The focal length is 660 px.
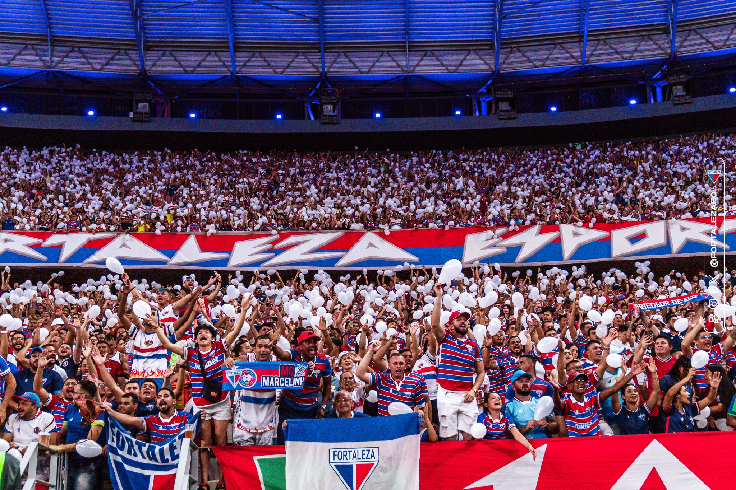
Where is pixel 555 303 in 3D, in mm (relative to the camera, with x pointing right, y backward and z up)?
(3848, -13477, -1205)

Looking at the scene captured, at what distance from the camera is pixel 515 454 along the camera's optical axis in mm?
5879

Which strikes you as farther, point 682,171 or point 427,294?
point 682,171

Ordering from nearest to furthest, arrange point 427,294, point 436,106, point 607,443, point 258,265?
point 607,443
point 427,294
point 258,265
point 436,106

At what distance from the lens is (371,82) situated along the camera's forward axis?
24219mm

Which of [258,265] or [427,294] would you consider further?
[258,265]

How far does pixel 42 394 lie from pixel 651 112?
21.3 metres

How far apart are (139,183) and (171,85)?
5074 millimetres

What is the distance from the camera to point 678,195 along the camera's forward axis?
18.1 m

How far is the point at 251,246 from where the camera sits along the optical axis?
17.3 meters

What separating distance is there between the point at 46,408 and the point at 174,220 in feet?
39.8

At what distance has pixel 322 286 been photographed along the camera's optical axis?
45.3ft

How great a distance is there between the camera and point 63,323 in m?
9.64

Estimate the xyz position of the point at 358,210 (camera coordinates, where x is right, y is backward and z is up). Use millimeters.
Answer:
(-281, -18609, 970)

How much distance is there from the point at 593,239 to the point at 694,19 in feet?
31.9

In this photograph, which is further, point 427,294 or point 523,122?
point 523,122

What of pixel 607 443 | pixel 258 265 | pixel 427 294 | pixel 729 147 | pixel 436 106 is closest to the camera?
pixel 607 443

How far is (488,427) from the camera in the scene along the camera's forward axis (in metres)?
6.15

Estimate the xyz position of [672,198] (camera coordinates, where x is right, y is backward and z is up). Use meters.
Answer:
(8.03, -17.27, 1.23)

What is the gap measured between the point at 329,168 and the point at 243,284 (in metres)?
6.47

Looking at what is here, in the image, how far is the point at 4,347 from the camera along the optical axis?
723cm

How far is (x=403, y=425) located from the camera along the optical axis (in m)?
5.82

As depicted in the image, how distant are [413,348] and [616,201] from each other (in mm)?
13355
